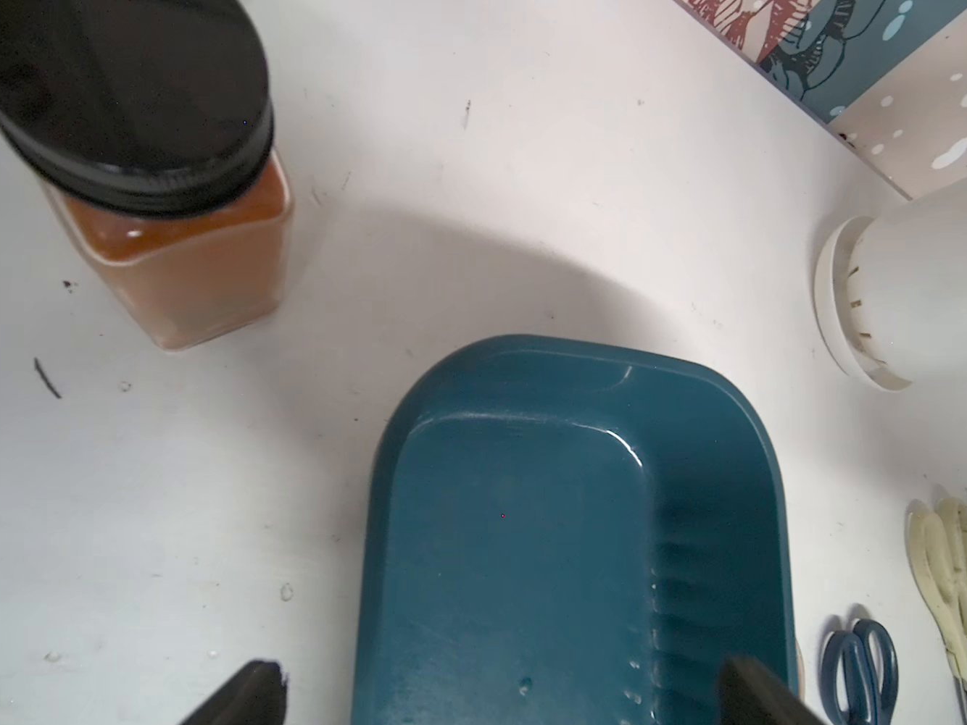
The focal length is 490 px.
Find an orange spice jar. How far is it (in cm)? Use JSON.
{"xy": [117, 69], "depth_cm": 7.8}
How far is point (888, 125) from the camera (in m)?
0.41
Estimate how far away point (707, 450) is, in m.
0.22
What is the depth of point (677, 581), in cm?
22.9
